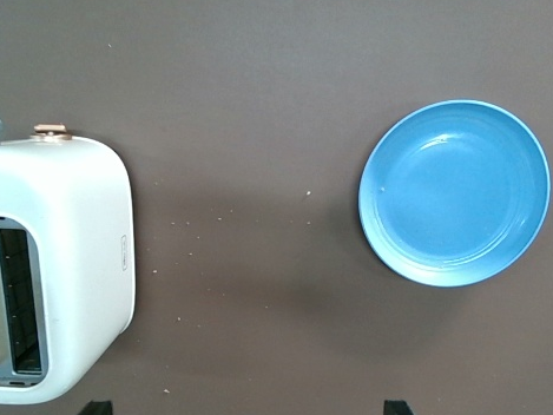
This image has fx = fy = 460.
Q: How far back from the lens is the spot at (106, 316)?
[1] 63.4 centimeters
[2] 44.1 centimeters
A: 2
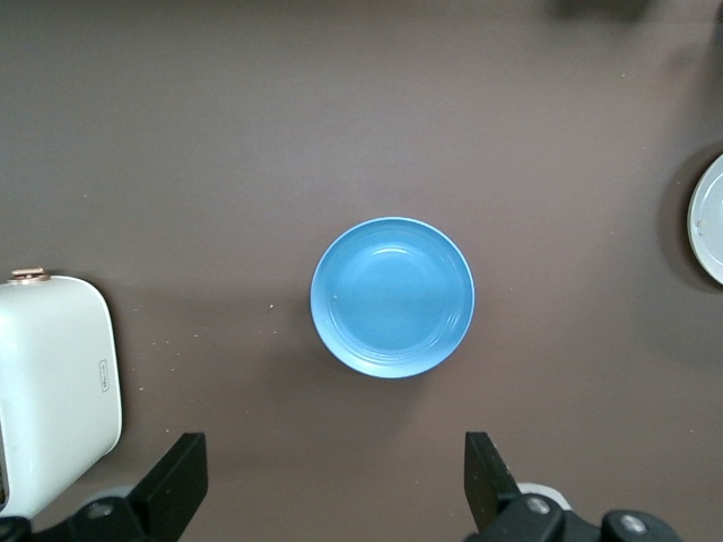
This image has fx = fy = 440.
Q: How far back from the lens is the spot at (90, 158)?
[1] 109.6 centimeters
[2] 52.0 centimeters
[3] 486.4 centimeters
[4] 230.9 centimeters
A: 2
